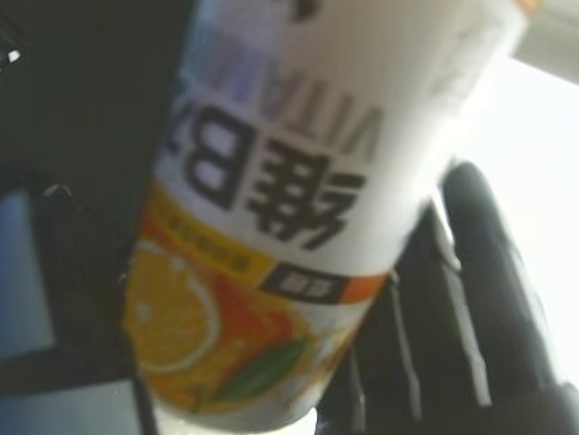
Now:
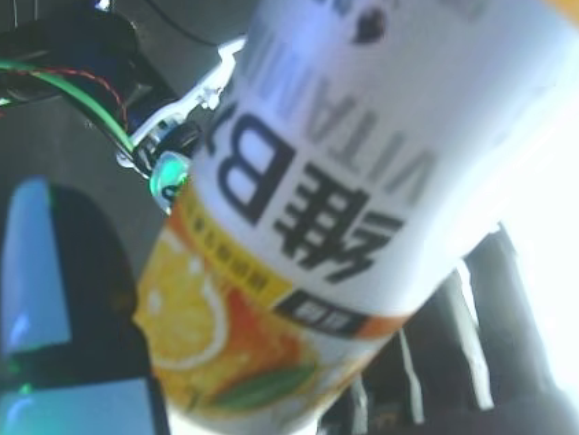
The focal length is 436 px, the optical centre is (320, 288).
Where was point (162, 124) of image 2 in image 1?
out of view
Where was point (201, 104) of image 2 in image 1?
out of view
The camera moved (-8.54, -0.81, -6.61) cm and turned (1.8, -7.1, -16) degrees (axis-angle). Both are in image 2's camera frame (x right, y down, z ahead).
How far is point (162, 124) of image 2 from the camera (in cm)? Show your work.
In image 1: out of view, so can't triangulate
Depth ≈ 36.3 cm
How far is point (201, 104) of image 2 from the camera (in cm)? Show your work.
In image 1: out of view, so can't triangulate
Depth ≈ 37.9 cm
